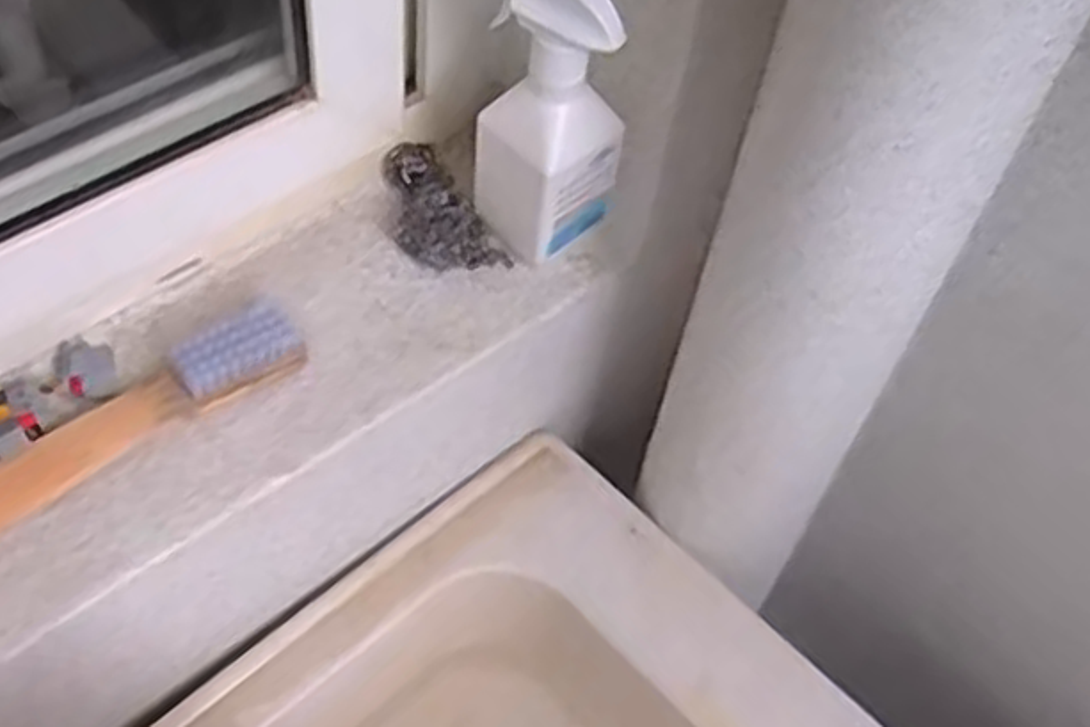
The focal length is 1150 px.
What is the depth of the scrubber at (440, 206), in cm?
71.2
